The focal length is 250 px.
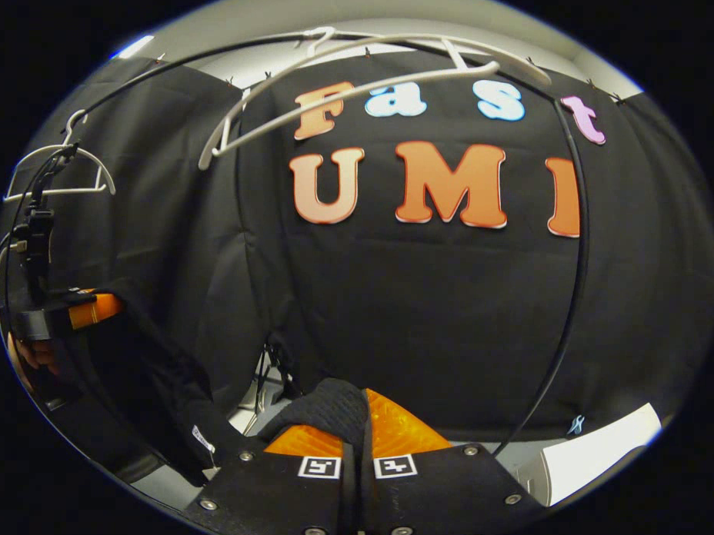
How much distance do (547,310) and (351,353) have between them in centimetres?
76.7

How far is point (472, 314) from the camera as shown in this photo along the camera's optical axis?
0.74 m

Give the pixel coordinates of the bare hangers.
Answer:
(57, 174)

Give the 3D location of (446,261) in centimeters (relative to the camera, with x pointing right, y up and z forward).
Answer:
(29.1, 2.3, 76.1)

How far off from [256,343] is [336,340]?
41.3 cm

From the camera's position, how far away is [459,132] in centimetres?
69.7

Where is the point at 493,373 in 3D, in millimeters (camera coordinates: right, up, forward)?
(512, -439, 733)

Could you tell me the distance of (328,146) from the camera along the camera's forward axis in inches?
34.92

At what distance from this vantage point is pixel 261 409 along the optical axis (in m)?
1.05

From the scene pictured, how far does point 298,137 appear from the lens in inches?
36.96

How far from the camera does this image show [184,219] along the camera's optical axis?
0.83 meters

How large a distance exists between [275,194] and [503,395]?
1.37 metres

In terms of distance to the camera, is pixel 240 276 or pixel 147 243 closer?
pixel 147 243

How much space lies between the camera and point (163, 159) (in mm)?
685

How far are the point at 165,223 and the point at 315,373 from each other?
3.298ft

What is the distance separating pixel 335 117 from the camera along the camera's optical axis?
866mm

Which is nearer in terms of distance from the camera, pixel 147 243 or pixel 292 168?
pixel 147 243
